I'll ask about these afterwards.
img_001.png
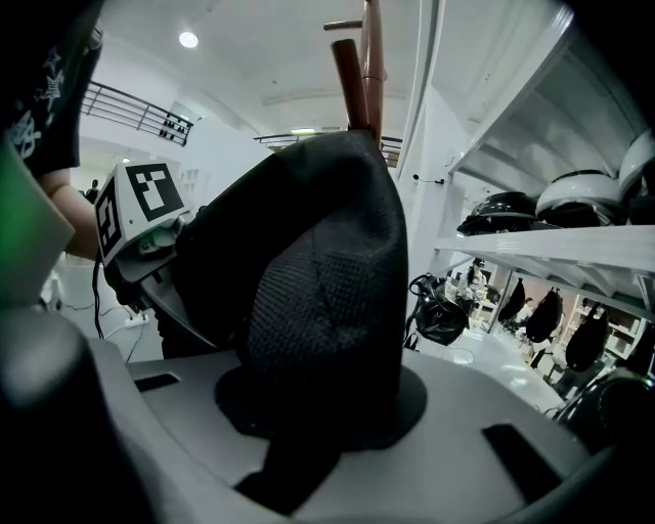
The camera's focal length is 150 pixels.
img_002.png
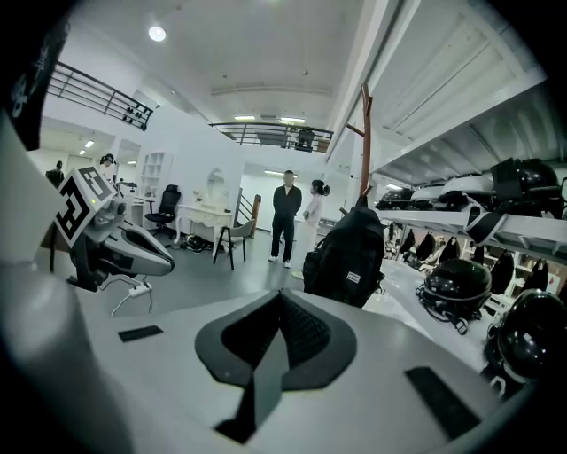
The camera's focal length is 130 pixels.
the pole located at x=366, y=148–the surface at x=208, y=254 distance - 251 cm.
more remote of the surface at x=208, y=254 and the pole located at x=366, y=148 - The surface at x=208, y=254.
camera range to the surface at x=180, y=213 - 218 cm.
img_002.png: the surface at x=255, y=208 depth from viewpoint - 372 cm.
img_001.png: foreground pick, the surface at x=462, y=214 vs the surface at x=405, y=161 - The surface at x=462, y=214.
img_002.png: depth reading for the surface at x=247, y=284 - 161 cm.
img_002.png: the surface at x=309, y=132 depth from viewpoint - 360 cm.
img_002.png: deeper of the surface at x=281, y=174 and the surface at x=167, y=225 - The surface at x=281, y=174.
